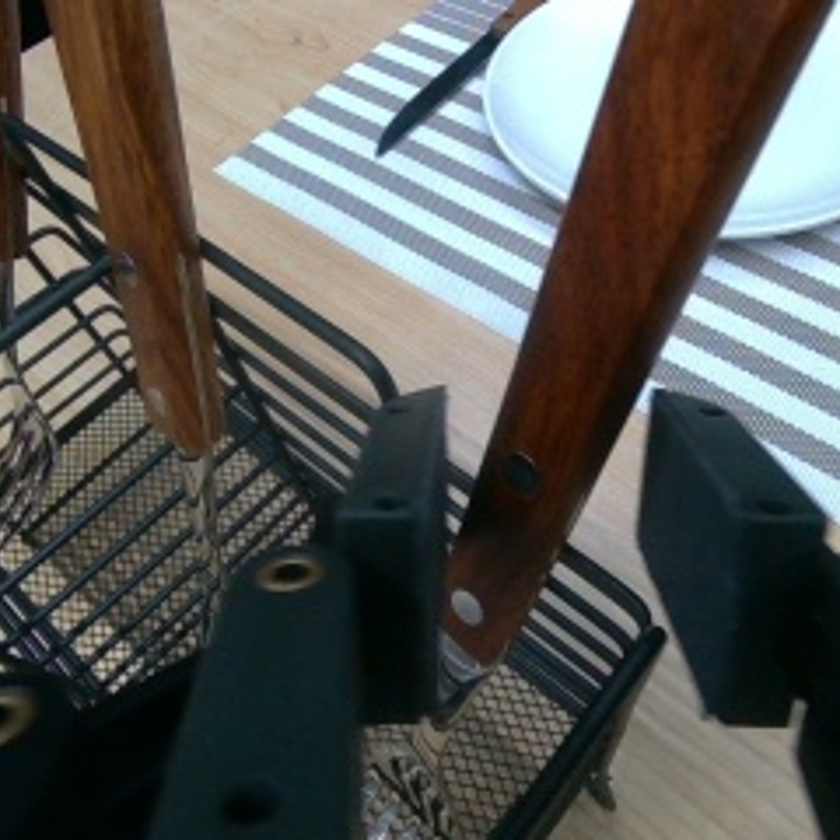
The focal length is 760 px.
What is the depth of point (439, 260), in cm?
32.8
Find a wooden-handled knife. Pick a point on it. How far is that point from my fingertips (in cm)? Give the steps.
Where the fingertips would meet: at (531, 463), depth ≈ 11.2 cm
Wooden-handled knife: at (134, 106), depth ≈ 10.1 cm
Forward = object depth − fingertip depth = 10.1 − 11.2 = -1.1 cm
Right of the fingertips ≈ -5.4 cm
Down from the fingertips ≈ -4.8 cm
Straight-line distance = √(forward² + right² + down²) = √((-1.1)² + (-5.4)² + (-4.8)²) = 7.3 cm
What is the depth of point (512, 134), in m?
0.34
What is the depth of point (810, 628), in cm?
7.2
